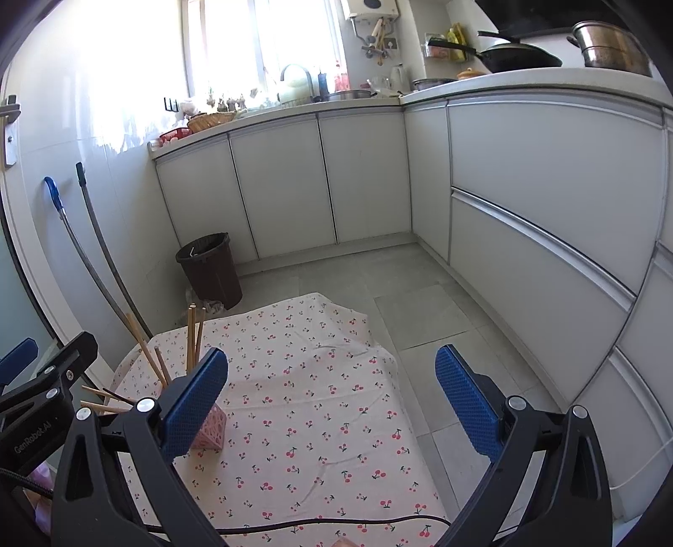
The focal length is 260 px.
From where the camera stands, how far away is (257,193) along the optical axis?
1.13 metres

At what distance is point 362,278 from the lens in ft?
3.86

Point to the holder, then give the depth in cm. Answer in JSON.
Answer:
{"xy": [210, 429], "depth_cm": 30.5}

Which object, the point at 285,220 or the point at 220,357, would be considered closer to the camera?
the point at 220,357

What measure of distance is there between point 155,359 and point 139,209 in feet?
2.34

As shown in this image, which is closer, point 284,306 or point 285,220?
point 284,306

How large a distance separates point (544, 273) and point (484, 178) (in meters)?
0.33

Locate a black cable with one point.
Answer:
(294, 523)

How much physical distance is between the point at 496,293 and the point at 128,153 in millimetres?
1493

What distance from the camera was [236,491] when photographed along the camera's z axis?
0.826 ft

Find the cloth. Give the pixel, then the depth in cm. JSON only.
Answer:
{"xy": [320, 421], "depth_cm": 35.2}

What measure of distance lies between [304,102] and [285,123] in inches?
17.52

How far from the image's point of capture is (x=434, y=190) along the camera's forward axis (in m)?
0.97

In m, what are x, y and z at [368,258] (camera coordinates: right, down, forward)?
(0.189, -0.103, 1.333)

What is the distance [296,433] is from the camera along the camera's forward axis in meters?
0.34

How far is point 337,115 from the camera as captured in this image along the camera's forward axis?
991 mm

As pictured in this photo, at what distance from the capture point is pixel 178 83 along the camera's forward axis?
1.12 metres

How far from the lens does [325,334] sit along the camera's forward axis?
506 mm

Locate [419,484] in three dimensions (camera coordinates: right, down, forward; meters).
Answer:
(0.112, 0.262, 0.237)

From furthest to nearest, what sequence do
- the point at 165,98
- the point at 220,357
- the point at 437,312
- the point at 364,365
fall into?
the point at 165,98
the point at 437,312
the point at 364,365
the point at 220,357
